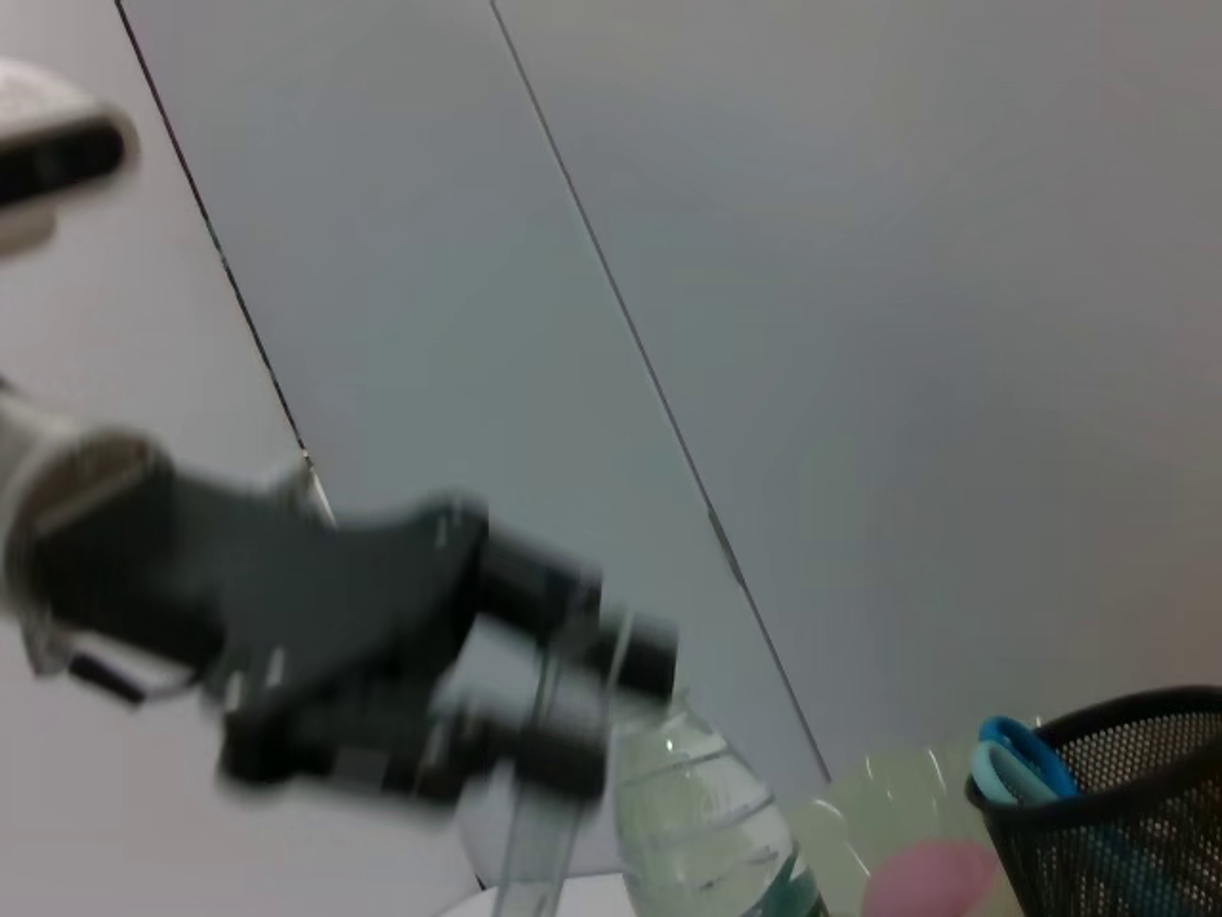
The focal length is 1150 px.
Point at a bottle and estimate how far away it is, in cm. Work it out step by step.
Pixel: (707, 839)
Edges: (616, 828), (775, 802)
Span in the image = √((775 − 616)² + (828 − 802)²) = 161 px
Actual span ≈ 5.4 cm
Distance = focal length × actual span ÷ span in the image = 1150 × 5.4 ÷ 161 = 38.6 cm
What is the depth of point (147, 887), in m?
0.816
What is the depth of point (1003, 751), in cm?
35.8
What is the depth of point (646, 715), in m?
0.384
